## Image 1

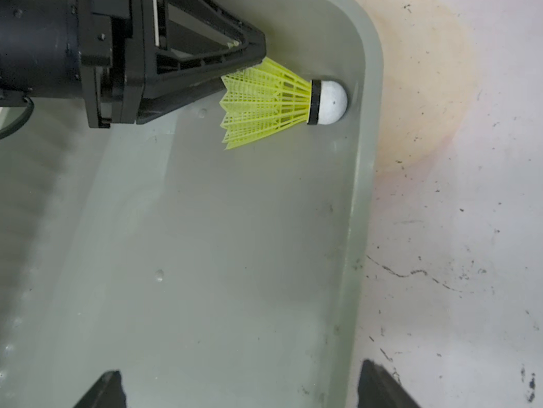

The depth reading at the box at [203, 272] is 23.1 cm.
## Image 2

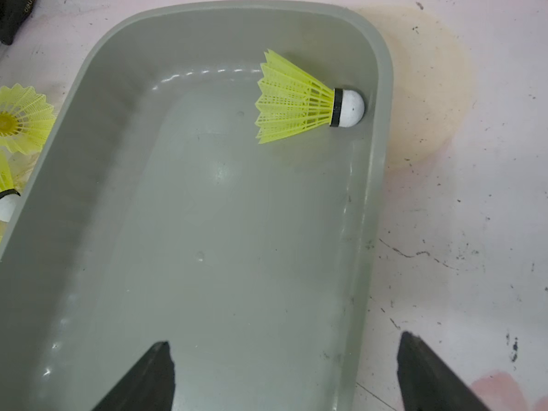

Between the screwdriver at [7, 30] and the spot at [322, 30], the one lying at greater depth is the screwdriver at [7, 30].
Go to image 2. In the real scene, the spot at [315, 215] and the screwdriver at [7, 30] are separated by 47.8 cm, point to point.
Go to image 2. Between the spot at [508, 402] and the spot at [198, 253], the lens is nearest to the spot at [508, 402].
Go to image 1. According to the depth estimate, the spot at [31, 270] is 25.8 cm from the camera.
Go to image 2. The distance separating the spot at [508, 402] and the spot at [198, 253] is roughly 21.6 cm.
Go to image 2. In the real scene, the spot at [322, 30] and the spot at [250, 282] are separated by 17.7 cm, point to point.
